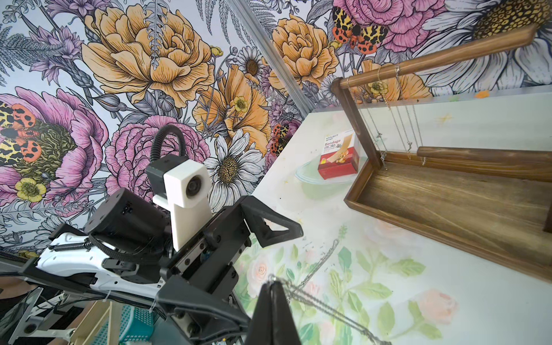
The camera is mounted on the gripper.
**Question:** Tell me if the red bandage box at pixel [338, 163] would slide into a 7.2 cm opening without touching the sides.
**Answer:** no

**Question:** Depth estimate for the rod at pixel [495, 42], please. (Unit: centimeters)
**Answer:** around 20.6 cm

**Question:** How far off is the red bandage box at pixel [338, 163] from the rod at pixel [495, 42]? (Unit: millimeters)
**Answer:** around 351 mm

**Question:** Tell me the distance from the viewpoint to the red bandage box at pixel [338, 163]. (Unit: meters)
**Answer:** around 0.541 m

